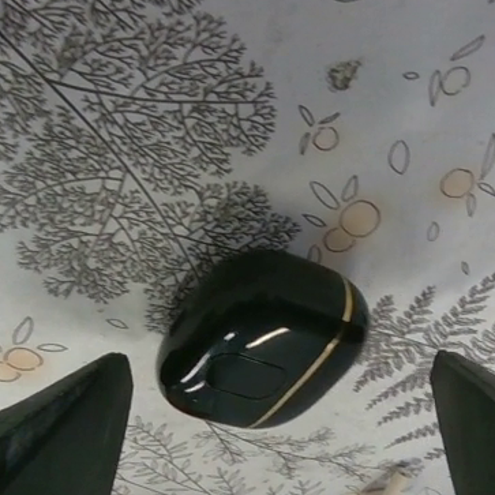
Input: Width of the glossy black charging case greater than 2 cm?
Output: Yes.
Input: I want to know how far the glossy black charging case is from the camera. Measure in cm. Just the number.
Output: 13.1
